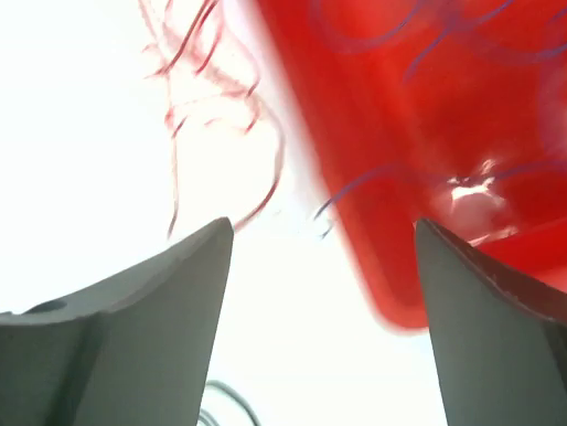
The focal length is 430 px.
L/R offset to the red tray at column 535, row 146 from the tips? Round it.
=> right by 13 cm
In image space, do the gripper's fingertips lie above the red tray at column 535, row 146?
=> no
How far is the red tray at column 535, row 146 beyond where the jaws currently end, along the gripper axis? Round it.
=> 10 cm
